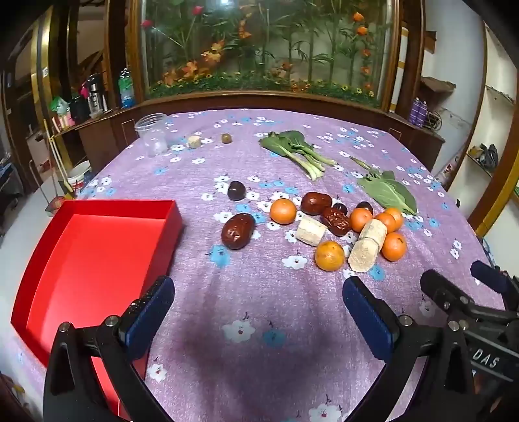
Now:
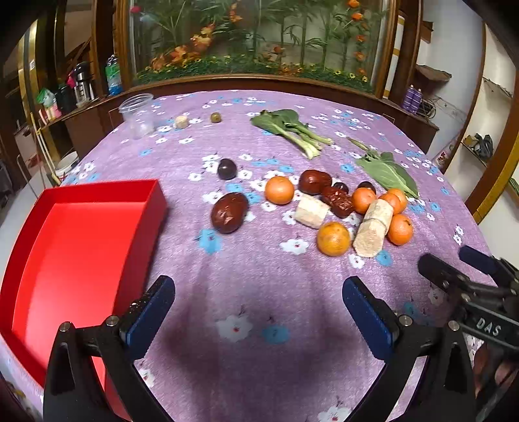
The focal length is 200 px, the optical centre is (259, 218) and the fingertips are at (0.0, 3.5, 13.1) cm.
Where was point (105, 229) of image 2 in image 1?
[125, 242]
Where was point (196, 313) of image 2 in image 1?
[206, 317]
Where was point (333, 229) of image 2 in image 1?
[329, 247]
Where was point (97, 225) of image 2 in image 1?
[117, 238]
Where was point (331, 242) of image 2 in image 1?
[326, 258]
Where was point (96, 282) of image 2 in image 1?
[116, 291]
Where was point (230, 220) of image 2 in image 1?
[238, 238]
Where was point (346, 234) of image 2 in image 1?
[341, 252]
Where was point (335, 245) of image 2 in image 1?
[330, 261]
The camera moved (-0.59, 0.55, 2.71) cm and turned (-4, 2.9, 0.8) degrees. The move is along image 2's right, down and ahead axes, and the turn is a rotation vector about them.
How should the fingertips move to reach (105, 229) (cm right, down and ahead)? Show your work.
Match in image 1: (125, 242)
Lens distortion: too large to triangulate
Estimated depth ≈ 17.4 cm
Right of the camera ≈ -17.2 cm
Down from the camera ≈ 1.2 cm
Offset = (right, down, depth) - fingertips = (-17.2, 1.2, 17.4) - (0.0, 3.5, 13.1) = (-17.2, -2.3, 4.3) cm
Is that point where the fingertips would close? no
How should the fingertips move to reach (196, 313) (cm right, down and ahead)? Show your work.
Match in image 1: (206, 317)
Lens distortion: too large to triangulate
Estimated depth ≈ 14.2 cm
Right of the camera ≈ -5.1 cm
Down from the camera ≈ 7.6 cm
Offset = (right, down, depth) - fingertips = (-5.1, 7.6, 14.2) - (0.0, 3.5, 13.1) = (-5.1, 4.1, 1.1) cm
Is that point where the fingertips would close? no
